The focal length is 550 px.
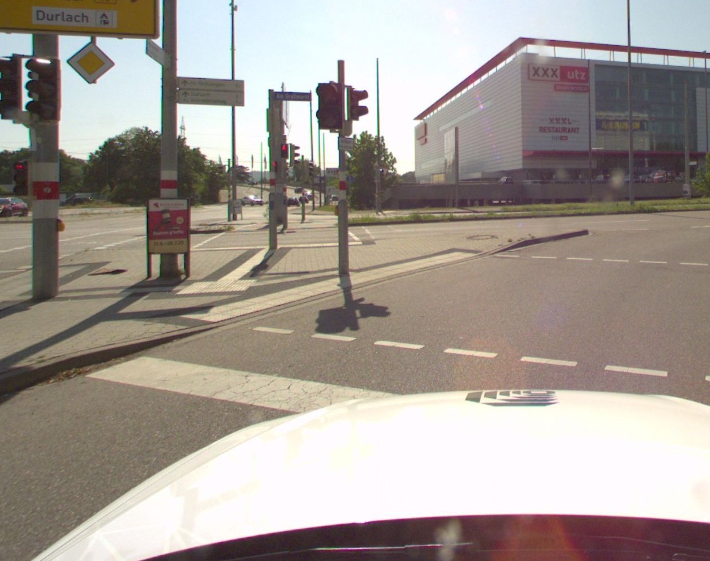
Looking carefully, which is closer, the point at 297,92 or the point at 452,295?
the point at 452,295

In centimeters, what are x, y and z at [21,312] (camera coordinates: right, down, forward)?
(-381, 27, 807)

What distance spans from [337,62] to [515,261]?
4649 mm

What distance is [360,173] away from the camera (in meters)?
54.5

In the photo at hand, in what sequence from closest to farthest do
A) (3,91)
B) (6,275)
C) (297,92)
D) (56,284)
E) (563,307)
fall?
(563,307) < (3,91) < (56,284) < (6,275) < (297,92)

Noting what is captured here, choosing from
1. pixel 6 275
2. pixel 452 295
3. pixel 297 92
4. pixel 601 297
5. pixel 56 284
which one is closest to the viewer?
pixel 601 297

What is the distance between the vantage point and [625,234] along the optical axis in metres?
12.8

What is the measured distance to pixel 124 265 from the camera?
11795 mm

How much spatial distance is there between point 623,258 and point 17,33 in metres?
9.86

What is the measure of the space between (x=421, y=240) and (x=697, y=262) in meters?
6.29

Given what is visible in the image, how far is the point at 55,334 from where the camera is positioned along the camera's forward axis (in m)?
6.49

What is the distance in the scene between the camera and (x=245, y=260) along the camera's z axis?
11.6 m

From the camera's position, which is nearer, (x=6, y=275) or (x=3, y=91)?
(x=3, y=91)

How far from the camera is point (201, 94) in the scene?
9.95 metres

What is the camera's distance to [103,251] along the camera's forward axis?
13752mm

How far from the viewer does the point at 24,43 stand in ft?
27.2

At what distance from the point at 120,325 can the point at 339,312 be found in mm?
2245

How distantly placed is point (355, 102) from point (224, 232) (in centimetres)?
1249

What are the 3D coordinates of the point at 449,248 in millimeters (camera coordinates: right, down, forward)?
(2032, -624, 11688)

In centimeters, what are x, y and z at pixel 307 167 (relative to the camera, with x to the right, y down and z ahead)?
(-232, -593, 3042)

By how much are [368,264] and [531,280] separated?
3263 mm

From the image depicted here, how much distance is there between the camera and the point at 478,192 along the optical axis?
48.5 m

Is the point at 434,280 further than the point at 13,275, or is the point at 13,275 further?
the point at 13,275
